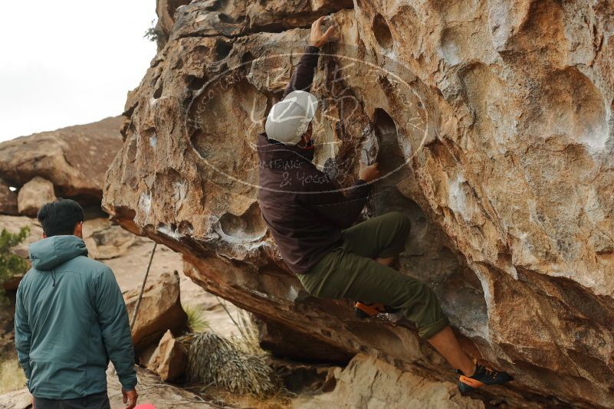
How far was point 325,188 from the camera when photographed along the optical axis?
12.0ft

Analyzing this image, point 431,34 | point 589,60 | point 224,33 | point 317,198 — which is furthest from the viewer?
point 224,33

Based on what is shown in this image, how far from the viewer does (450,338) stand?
3.79 metres

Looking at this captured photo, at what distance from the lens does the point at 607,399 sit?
3.61 metres

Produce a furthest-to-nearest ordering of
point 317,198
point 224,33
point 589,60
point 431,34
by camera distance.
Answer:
point 224,33, point 317,198, point 431,34, point 589,60

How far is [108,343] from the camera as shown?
3.36 meters

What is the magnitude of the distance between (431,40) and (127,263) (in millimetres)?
9339

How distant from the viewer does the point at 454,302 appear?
13.5 ft

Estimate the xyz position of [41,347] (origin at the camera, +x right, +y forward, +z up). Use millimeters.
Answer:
(-1364, 3297, -733)

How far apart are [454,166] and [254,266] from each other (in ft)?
6.37

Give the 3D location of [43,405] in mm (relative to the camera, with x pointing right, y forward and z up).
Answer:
(-1352, 3297, -1032)

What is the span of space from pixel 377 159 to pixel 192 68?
169 centimetres

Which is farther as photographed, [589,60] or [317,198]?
[317,198]

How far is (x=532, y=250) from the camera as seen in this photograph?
2.98 metres

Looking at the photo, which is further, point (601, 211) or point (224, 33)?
point (224, 33)

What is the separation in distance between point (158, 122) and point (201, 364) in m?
2.80

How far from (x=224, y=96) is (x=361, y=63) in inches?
50.0

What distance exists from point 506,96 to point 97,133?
10.4 metres

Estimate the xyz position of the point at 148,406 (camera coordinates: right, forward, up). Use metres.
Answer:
(-0.87, 3.54, -1.11)

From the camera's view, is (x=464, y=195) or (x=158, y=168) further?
(x=158, y=168)

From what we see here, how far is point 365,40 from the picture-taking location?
3824 millimetres

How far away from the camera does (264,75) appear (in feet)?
14.8

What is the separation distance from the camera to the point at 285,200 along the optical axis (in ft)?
12.3
